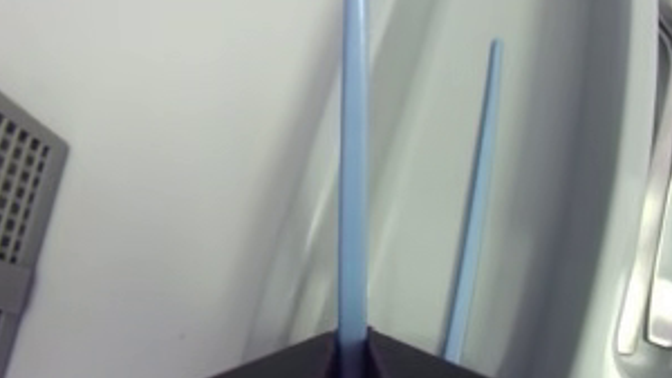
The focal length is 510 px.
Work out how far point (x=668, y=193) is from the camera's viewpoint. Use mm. roughly 162 mm
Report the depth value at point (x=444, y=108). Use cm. roughly 19.1 cm
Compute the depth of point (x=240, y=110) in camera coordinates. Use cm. roughly 20.7 cm
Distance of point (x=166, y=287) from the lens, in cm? roughly 18.6 cm
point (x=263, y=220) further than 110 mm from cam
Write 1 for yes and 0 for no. 1
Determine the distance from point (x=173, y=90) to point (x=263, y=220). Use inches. roughly 3.0 in
